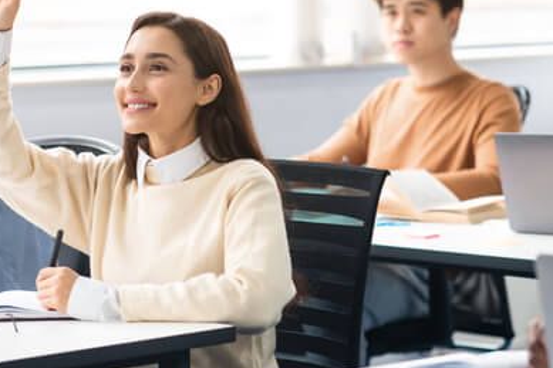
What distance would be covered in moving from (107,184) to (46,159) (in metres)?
0.14

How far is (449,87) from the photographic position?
7053 millimetres

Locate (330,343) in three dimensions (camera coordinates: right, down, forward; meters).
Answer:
(0.10, 0.30, 4.66)

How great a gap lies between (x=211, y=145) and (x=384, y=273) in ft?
6.24

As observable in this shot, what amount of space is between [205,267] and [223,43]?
0.46 meters

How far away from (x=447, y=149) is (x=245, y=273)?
2989 mm

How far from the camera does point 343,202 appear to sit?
15.4 feet

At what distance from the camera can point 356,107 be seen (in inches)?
344

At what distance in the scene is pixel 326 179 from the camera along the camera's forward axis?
4775mm

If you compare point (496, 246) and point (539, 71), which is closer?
point (496, 246)

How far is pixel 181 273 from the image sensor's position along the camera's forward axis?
4.13 metres

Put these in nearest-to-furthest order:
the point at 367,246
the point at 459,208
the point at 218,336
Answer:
the point at 218,336 < the point at 367,246 < the point at 459,208

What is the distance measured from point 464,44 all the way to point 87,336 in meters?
6.03

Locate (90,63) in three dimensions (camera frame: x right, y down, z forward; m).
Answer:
(-0.60, -0.39, 7.93)

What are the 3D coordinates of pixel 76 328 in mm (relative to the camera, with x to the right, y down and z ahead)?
(-314, 227, 3871)

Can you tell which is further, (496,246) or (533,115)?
(533,115)

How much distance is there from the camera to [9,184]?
4.45 meters

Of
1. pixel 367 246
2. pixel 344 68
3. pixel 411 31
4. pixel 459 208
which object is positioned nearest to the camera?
pixel 367 246

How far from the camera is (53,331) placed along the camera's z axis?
3.84 m

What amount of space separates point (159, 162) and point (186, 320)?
44 centimetres

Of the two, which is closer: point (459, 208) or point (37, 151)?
point (37, 151)

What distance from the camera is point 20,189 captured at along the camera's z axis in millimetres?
4446

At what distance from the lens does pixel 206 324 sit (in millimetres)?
3882
